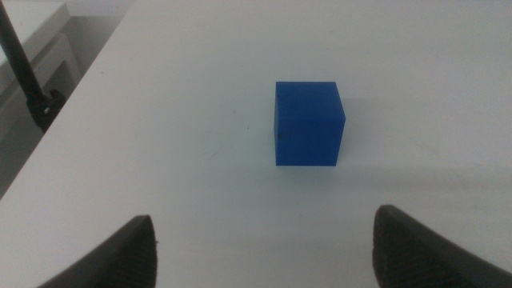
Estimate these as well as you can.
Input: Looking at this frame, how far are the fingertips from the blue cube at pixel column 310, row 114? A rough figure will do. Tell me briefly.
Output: The fingertips are 15 cm from the blue cube at pixel column 310, row 114.
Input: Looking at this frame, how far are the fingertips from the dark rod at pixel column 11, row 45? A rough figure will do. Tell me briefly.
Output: The fingertips are 43 cm from the dark rod at pixel column 11, row 45.
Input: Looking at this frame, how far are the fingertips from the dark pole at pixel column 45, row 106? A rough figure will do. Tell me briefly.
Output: The fingertips are 43 cm from the dark pole at pixel column 45, row 106.
